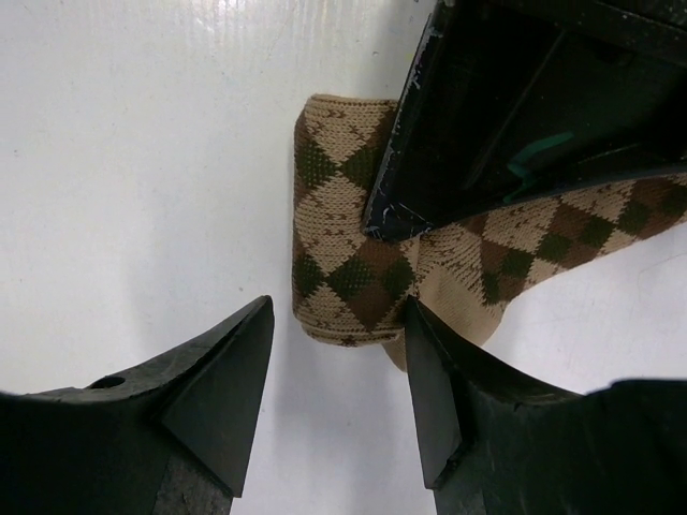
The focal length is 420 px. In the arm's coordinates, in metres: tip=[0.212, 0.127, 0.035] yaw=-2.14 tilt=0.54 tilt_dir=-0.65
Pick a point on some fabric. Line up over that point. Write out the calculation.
Fabric: at (466, 268)
Going straight down, the gripper lands at: (337, 307)
Error right in the picture ≈ 0.049 m
Error up in the picture ≈ 0.009 m
Picture right, in the arm's axes = (cos(yaw), sin(yaw)) = (cos(-2.14), sin(-2.14)) = (-0.539, -0.842)
Picture up, in the arm's axes = (-sin(yaw), cos(yaw)) = (0.842, -0.539)
Move = error right × picture right + error up × picture up = 0.049 × (-0.539, -0.842) + 0.009 × (0.842, -0.539) = (-0.019, -0.046) m
New position = tip + move = (0.212, 0.127) + (-0.019, -0.046) = (0.193, 0.081) m
Length of the move = √((-0.019)² + (-0.046)²) = 0.050 m
Lined up before moving (within 0.02 m)? 0.050 ≥ 0.02, so no
